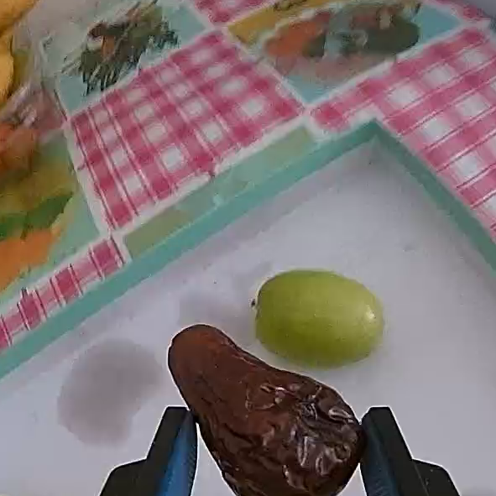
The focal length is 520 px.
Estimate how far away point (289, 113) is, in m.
0.270
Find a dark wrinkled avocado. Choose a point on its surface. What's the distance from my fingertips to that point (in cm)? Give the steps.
Where the fingertips would meet: at (277, 431), depth ≈ 12.9 cm
Dark wrinkled avocado: at (286, 441), depth ≈ 10.3 cm
Ahead = object depth - fingertip depth = 10.3 - 12.9 = -2.6 cm
Right of the fingertips ≈ 0.2 cm
Down from the fingertips ≈ -0.5 cm
Distance = sqrt(ahead^2 + right^2 + down^2) = sqrt((-2.6)^2 + 0.2^2 + (-0.5)^2) = 2.7 cm
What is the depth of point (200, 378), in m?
0.117
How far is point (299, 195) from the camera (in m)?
0.244
